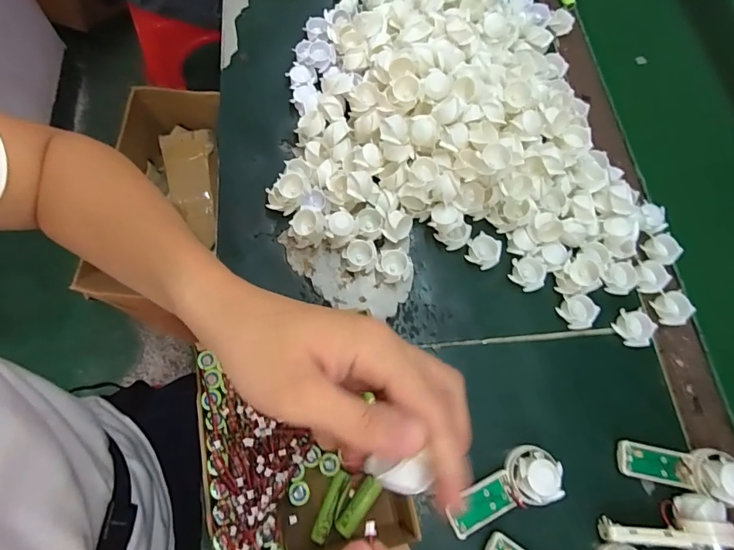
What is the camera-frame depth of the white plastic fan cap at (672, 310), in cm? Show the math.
Edge pixels: (662, 292), (683, 325)
Real size across the view ≈ 3.6 cm
Apparent size = √((683 − 662)² + (325 − 292)²) = 39 px
Focal length ≈ 450 px
Depth = focal length × real size ÷ apparent size = 450 × 3.6 ÷ 39 = 41.5 cm
